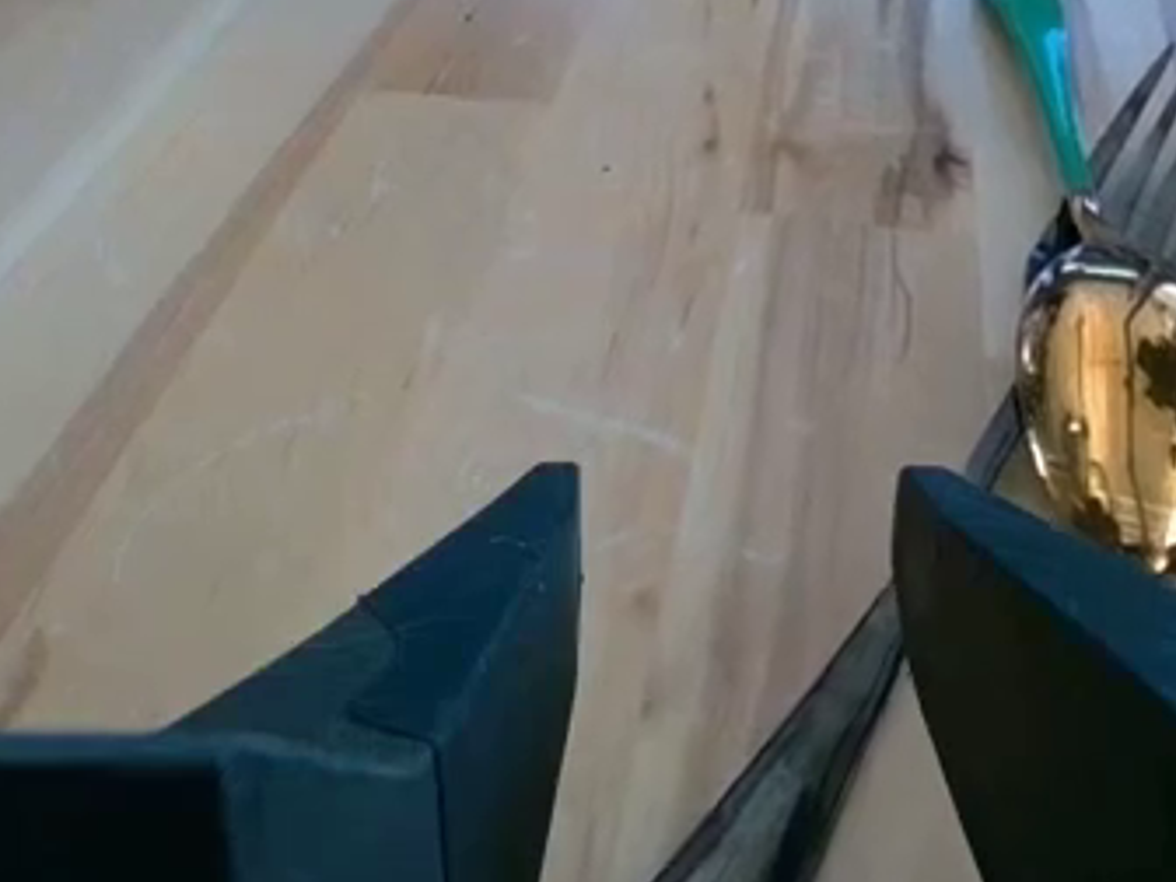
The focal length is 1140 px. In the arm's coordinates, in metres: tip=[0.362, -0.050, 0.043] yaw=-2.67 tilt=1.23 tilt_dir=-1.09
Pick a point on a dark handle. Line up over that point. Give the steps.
Dark handle: at (785, 757)
Where the gripper would land: (701, 768)
Offset right in the picture ~ 0.010 m
Offset up in the picture ~ 0.000 m
Picture right, in the arm's axes = (cos(yaw), sin(yaw)) = (cos(-2.67), sin(-2.67)) = (-0.891, -0.454)
Picture up, in the arm's axes = (-sin(yaw), cos(yaw)) = (0.454, -0.891)
Move = offset right * picture right + offset up * picture up = 0.010 * (-0.891, -0.454) + 0.000 * (0.454, -0.891) = (-0.009, -0.005) m
Goal = tip + move = (0.362, -0.050) + (-0.009, -0.005) = (0.353, -0.055) m
Length of the move = sqrt((-0.009)**2 + (-0.005)**2) = 0.010 m
Lined up before the move (within 0.02 m)? 0.010 < 0.02, so yes
